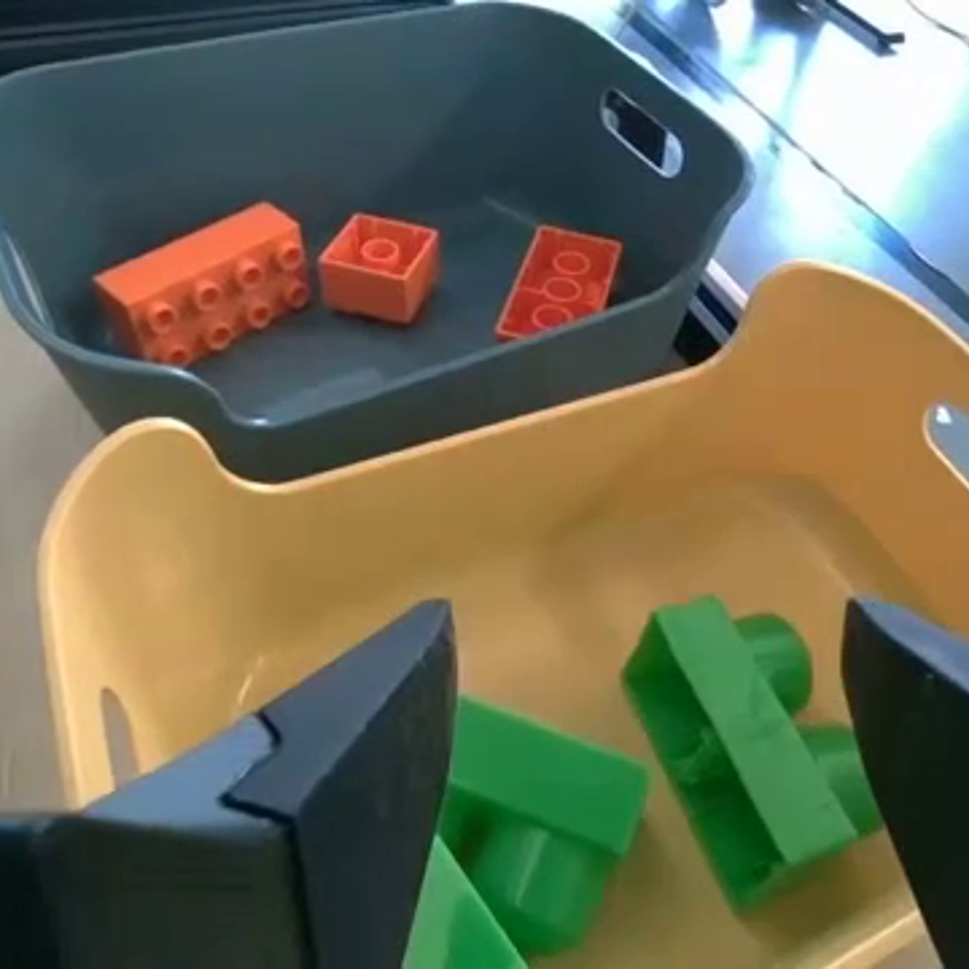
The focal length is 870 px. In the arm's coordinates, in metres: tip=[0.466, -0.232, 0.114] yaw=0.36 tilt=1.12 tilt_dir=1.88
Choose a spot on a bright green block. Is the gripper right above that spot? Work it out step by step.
Bright green block: pixel (545, 792)
Where the gripper would land: (583, 892)
Offset right in the picture ~ -0.009 m
Offset up in the picture ~ 0.017 m
Picture right, in the arm's axes = (cos(yaw), sin(yaw)) = (cos(0.36), sin(0.36)) = (0.936, 0.352)
Picture up, in the arm's axes = (-sin(yaw), cos(yaw)) = (-0.352, 0.936)
Move = offset right * picture right + offset up * picture up = -0.009 * (0.936, 0.352) + 0.017 * (-0.352, 0.936) = (-0.014, 0.013) m
Goal = tip + move = (0.466, -0.232) + (-0.014, 0.013) = (0.452, -0.219) m
Length of the move = sqrt((-0.014)**2 + 0.013**2) = 0.019 m
Lined up (within 0.02 m)? 0.019 < 0.02, so yes
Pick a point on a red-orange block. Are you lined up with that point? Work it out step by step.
Red-orange block: pixel (197, 294)
Where the gripper would land: (583, 892)
Offset right in the picture ~ -0.122 m
Offset up in the picture ~ 0.170 m
Picture right, in the arm's axes = (cos(yaw), sin(yaw)) = (cos(0.36), sin(0.36)) = (0.936, 0.352)
Picture up, in the arm's axes = (-sin(yaw), cos(yaw)) = (-0.352, 0.936)
Move = offset right * picture right + offset up * picture up = -0.122 * (0.936, 0.352) + 0.170 * (-0.352, 0.936) = (-0.174, 0.116) m
Goal = tip + move = (0.466, -0.232) + (-0.174, 0.116) = (0.292, -0.116) m
Length of the move = sqrt((-0.174)**2 + 0.116**2) = 0.209 m
Lined up (within 0.02 m)? 0.209 >= 0.02, so no
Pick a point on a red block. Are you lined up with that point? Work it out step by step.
Red block: pixel (563, 286)
Where the gripper would land: (583, 892)
Offset right in the picture ~ -0.007 m
Offset up in the picture ~ 0.197 m
Picture right, in the arm's axes = (cos(yaw), sin(yaw)) = (cos(0.36), sin(0.36)) = (0.936, 0.352)
Picture up, in the arm's axes = (-sin(yaw), cos(yaw)) = (-0.352, 0.936)
Move = offset right * picture right + offset up * picture up = -0.007 * (0.936, 0.352) + 0.197 * (-0.352, 0.936) = (-0.076, 0.182) m
Goal = tip + move = (0.466, -0.232) + (-0.076, 0.182) = (0.390, -0.050) m
Length of the move = sqrt((-0.076)**2 + 0.182**2) = 0.197 m
Lined up (within 0.02 m)? 0.197 >= 0.02, so no
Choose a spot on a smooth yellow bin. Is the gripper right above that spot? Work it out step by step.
Smooth yellow bin: pixel (749, 483)
Where the gripper would land: (583, 892)
Offset right in the picture ~ 0.053 m
Offset up in the picture ~ 0.123 m
Picture right, in the arm's axes = (cos(yaw), sin(yaw)) = (cos(0.36), sin(0.36)) = (0.936, 0.352)
Picture up, in the arm's axes = (-sin(yaw), cos(yaw)) = (-0.352, 0.936)
Move = offset right * picture right + offset up * picture up = 0.053 * (0.936, 0.352) + 0.123 * (-0.352, 0.936) = (0.006, 0.134) m
Goal = tip + move = (0.466, -0.232) + (0.006, 0.134) = (0.472, -0.098) m
Length of the move = sqrt(0.006**2 + 0.134**2) = 0.134 m
Lined up (within 0.02 m)? 0.134 >= 0.02, so no
